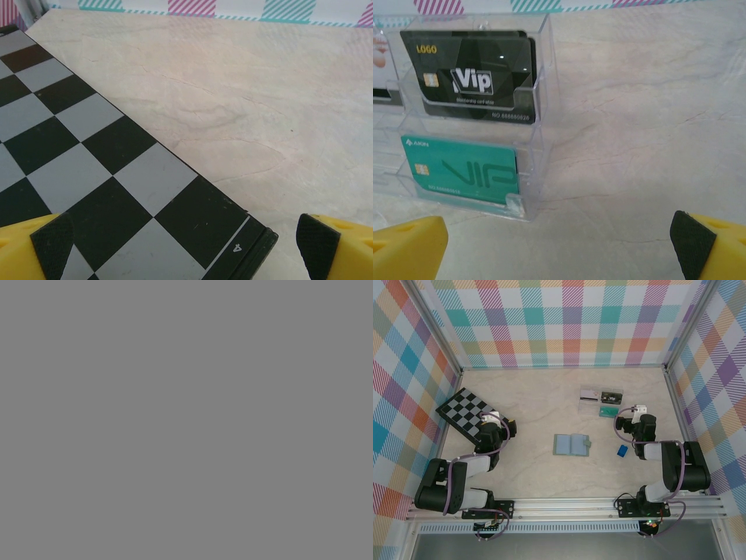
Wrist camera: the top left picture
Prompt: What's the along-axis gap between the gripper tips and the chessboard located at [87, 175]? (Unit: metres) Tell me briefly.
Response: 0.058 meters from the fingertips.

Prompt: aim check on the chessboard located at [87, 175], tolerance 0.05 meters
Response: nope

